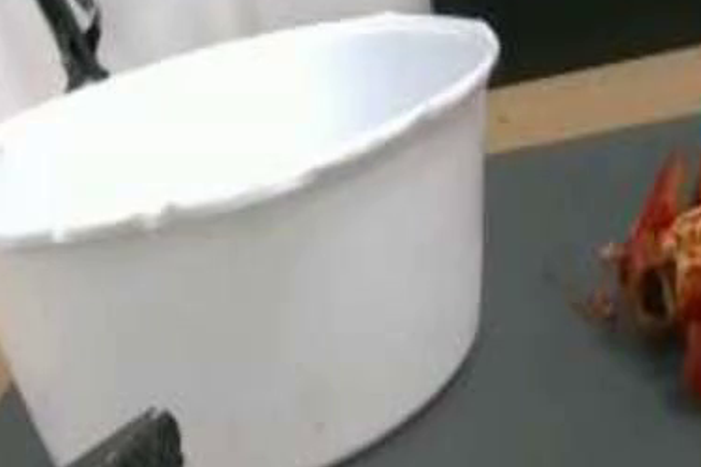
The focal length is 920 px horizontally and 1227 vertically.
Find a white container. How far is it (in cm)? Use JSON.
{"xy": [228, 236], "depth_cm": 29.2}
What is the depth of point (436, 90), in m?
0.45
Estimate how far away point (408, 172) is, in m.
0.31
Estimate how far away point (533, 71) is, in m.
0.77
